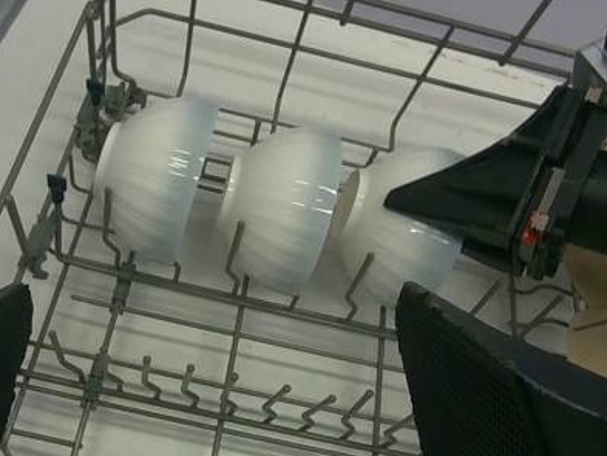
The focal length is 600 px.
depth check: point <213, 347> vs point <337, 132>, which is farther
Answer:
Point <337, 132>.
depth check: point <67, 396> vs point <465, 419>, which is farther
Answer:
Point <67, 396>.
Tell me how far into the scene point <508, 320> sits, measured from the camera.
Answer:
50.9 centimetres.
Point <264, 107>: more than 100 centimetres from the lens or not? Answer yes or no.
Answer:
No.
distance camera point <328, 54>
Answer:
50.1 centimetres.
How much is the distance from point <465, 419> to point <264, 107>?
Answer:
48.7 centimetres.
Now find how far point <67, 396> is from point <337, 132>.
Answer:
33.3 centimetres.
